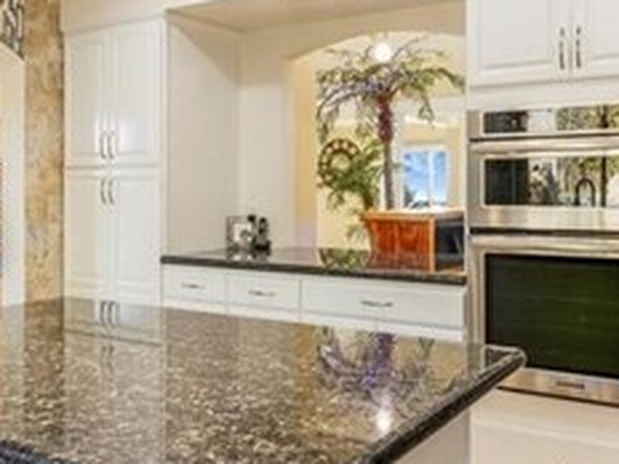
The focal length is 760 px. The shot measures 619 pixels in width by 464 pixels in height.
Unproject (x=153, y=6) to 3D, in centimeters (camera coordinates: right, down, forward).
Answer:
(-78, -115, 375)

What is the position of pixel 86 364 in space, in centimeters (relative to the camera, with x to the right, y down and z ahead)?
(-43, 25, 151)

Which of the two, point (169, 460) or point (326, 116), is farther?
point (326, 116)

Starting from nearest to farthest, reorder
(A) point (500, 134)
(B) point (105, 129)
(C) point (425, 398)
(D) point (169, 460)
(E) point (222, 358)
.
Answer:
(D) point (169, 460)
(C) point (425, 398)
(E) point (222, 358)
(A) point (500, 134)
(B) point (105, 129)

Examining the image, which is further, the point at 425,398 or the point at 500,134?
the point at 500,134

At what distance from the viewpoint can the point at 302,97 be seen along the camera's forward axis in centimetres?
436

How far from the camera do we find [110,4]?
12.9 ft

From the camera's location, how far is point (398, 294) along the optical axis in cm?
304

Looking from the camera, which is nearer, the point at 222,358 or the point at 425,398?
the point at 425,398

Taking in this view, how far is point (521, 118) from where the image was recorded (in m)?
2.71

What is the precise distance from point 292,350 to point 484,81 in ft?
5.30

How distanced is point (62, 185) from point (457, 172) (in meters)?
3.84

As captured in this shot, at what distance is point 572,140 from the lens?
262cm

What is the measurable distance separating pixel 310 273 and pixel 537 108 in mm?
1166

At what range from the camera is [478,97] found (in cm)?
286

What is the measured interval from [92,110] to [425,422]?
3.35 meters

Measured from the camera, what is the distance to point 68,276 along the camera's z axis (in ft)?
13.9

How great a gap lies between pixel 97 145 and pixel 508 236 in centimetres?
231

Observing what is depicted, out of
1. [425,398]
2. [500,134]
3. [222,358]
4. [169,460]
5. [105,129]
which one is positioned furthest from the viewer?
[105,129]

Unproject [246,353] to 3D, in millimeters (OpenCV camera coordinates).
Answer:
(-128, 248, 1619)

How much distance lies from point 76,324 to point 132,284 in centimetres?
206

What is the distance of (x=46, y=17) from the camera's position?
13.4 feet

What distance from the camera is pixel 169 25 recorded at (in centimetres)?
378
